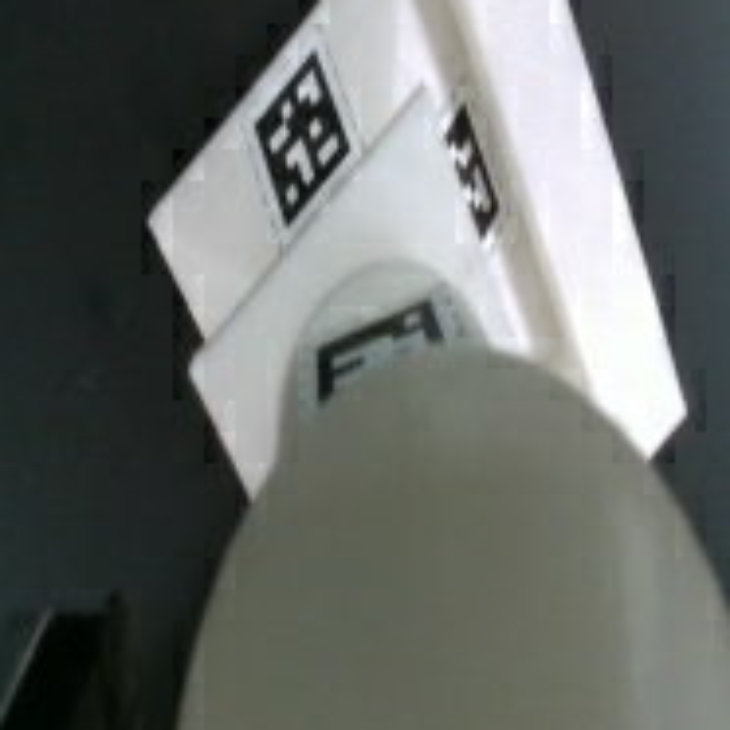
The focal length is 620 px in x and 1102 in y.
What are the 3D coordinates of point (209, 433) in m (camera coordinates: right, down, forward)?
(-0.048, 0.012, 0.193)

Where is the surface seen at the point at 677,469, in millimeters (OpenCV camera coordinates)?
(104, 19, 208)

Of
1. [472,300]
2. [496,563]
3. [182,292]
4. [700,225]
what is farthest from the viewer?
[700,225]

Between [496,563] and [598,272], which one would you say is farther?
[598,272]

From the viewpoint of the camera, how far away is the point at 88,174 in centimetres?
17.5

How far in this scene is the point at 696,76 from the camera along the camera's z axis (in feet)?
0.597

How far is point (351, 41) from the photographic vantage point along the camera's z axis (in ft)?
0.513

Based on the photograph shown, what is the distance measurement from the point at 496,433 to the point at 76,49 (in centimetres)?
14.8

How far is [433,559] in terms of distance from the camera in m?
0.062

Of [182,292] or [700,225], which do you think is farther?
[700,225]

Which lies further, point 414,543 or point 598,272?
point 598,272

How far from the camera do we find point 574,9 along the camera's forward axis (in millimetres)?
175

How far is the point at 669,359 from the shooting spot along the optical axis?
6.56 inches

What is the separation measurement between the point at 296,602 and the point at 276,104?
112 millimetres

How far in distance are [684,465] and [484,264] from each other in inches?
4.84

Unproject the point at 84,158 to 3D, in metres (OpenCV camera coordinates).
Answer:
(-0.079, -0.033, 0.174)

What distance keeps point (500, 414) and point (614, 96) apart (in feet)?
0.451

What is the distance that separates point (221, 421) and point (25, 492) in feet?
0.343

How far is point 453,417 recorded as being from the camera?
6.7 centimetres

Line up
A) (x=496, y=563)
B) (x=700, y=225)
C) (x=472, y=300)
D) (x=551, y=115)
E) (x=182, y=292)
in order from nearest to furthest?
(x=496, y=563)
(x=472, y=300)
(x=551, y=115)
(x=182, y=292)
(x=700, y=225)

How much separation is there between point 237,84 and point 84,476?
84 millimetres

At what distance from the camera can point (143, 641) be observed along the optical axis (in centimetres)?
20.7

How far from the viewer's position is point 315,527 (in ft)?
0.215
